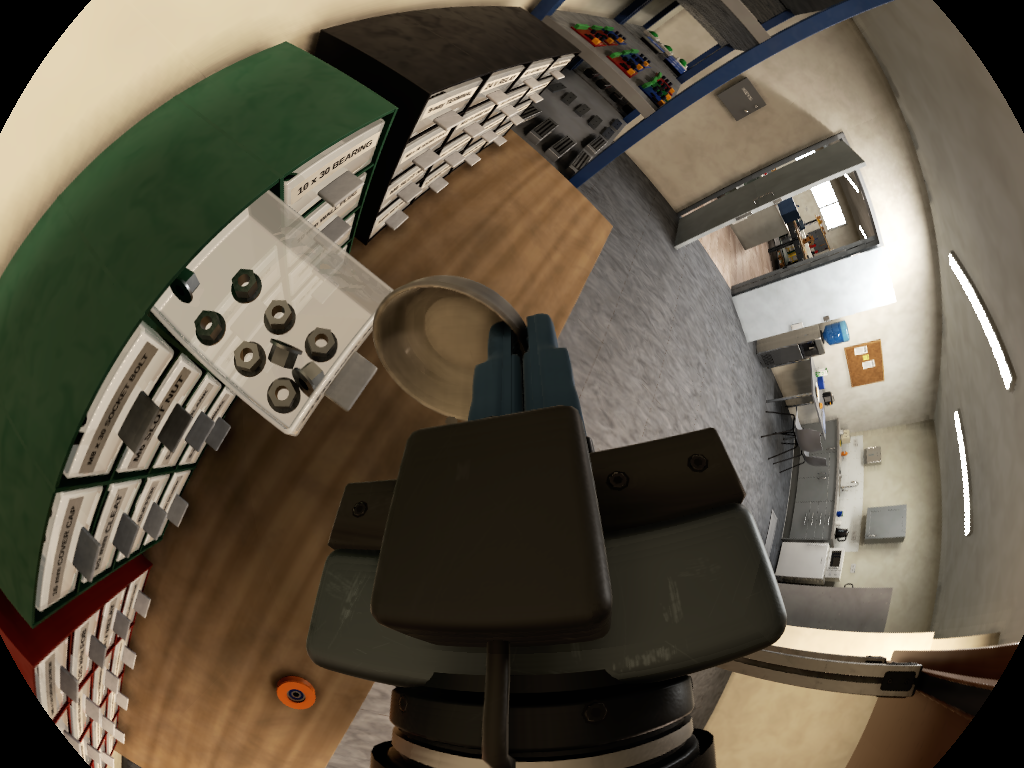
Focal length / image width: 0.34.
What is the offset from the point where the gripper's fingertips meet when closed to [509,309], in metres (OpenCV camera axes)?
(-0.007, -0.012, -0.016)

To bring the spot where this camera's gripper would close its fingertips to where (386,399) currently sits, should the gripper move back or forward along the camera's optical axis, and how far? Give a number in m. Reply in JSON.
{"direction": "forward", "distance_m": 0.319}

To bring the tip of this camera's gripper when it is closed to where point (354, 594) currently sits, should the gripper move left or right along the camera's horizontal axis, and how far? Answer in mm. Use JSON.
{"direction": "left", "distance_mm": 39}

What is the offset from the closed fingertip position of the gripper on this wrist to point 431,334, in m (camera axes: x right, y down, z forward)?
(-0.050, -0.008, 0.025)

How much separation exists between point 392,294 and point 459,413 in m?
0.08

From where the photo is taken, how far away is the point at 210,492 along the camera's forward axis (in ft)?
1.04

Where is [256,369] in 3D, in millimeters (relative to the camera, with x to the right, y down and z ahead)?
(-183, -10, 199)

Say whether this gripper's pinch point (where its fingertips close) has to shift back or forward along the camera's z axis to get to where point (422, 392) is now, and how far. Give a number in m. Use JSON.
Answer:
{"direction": "forward", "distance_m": 0.033}

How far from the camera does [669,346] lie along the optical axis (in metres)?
2.51

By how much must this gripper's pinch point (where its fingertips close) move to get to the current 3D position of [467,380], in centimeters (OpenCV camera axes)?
(-3.2, 1.7, 3.8)

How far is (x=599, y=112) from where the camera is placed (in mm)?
1122

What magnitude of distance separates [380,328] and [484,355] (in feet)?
0.19

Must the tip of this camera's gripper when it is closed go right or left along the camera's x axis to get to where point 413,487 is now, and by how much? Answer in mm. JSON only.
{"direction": "left", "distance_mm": 22}

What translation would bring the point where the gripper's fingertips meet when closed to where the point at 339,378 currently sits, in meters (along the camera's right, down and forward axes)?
(-0.129, 0.015, 0.065)

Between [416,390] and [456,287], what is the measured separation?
0.08 m

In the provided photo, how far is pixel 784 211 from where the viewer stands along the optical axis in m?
3.73

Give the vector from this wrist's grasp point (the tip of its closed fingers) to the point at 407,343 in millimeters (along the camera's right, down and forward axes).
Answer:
(-64, -4, 27)

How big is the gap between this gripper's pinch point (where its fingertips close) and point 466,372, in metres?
0.05

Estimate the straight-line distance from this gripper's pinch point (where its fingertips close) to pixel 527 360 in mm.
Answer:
35

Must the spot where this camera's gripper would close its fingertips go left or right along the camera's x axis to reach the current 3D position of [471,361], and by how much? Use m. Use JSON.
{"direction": "left", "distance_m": 0.029}
